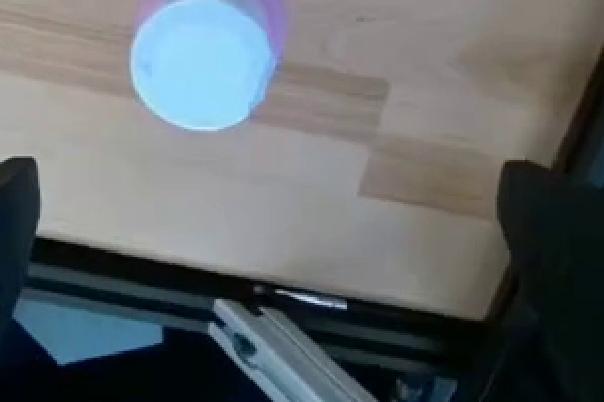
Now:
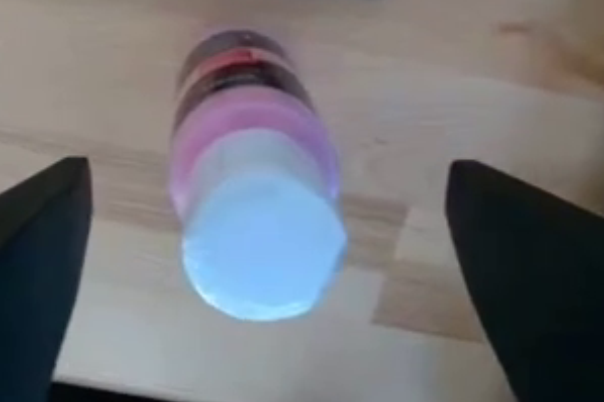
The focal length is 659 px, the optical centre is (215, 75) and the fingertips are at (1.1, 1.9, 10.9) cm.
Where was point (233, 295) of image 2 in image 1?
[177, 107]
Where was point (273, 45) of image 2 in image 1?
out of view
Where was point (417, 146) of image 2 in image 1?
[396, 24]
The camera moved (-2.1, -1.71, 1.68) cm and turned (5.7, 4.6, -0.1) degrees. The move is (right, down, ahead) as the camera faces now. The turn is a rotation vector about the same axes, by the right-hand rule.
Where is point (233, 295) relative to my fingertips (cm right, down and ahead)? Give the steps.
In image 1: (177, 107)
Lens distortion: small
Corrected for the turn = (177, 107) rotated by (-5.7, -4.6, 0.1) degrees = (123, 174)
Parallax in y = 174 - 295 = -121 px
Pixels from centre = 174 - 75 = 99 px
Depth = (focal length × move down - pixels from centre × move ahead) / parallax = (659 × (-1.71) - 99 × 1.68) / (-121) = (-1126.89 - 166.32) / (-121) = -1293.21 / (-121) = 10.7 cm
Right of the camera = (x - centre x) × depth / focal length = (233 - 215) × 10.7 / 659 = 0.3 cm
Down from the camera = (y - centre y) × depth / focal length = (295 - 75) × 10.7 / 659 = 3.6 cm
Offset = (right, down, depth) - fingertips = (0.3, 3.6, 10.7) - (1.1, 1.9, 10.9) = (-0.8, 1.7, -0.2) cm
Would closing now pinch that exact spot? maybe
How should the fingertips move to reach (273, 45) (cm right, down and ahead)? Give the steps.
In image 1: out of view, so can't triangulate
Estimated depth ≈ 18.2 cm
Right of the camera = (x - centre x) × depth / focal length = (273 - 215) × 18.2 / 659 = 1.6 cm
Down from the camera = (y - centre y) × depth / focal length = (45 - 75) × 18.2 / 659 = -0.8 cm
Offset = (right, down, depth) - fingertips = (1.6, -0.8, 18.2) - (1.1, 1.9, 10.9) = (0.5, -2.7, 7.3) cm
Would closing now pinch that exact spot? no
